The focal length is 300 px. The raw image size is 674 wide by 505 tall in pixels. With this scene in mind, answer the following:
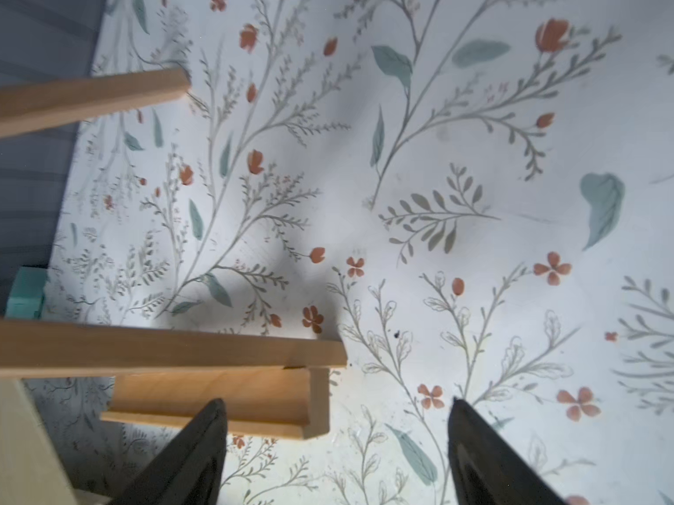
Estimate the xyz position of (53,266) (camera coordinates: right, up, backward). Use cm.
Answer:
(-35.8, -1.7, -37.8)

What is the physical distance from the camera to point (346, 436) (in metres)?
0.19

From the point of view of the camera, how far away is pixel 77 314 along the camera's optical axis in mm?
360

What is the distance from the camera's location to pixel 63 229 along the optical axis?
35.4 cm

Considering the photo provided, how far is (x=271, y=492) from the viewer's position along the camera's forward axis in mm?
226

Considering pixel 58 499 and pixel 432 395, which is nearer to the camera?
pixel 432 395

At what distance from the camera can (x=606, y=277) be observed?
0.383 feet

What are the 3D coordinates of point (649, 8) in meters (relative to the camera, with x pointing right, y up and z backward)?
(0.112, 0.081, -0.103)

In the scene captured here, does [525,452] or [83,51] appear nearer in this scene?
[525,452]

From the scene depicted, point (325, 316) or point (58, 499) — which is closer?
point (325, 316)

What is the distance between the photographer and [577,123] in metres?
0.12

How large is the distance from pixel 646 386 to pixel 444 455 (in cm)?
9.2

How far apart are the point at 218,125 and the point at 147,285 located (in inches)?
6.35

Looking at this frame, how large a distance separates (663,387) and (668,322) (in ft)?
0.08

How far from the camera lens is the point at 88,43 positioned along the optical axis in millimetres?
291

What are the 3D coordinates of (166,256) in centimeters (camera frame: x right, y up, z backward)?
(-14.9, -0.3, -26.1)

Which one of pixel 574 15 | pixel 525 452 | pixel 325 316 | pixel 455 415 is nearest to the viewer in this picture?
pixel 455 415

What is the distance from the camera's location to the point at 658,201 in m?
0.11

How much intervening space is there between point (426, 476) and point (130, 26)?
15.00 inches

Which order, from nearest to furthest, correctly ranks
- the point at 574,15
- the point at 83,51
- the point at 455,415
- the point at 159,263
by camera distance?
the point at 455,415 < the point at 574,15 < the point at 159,263 < the point at 83,51

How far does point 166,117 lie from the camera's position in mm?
240

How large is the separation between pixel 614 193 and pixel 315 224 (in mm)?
140
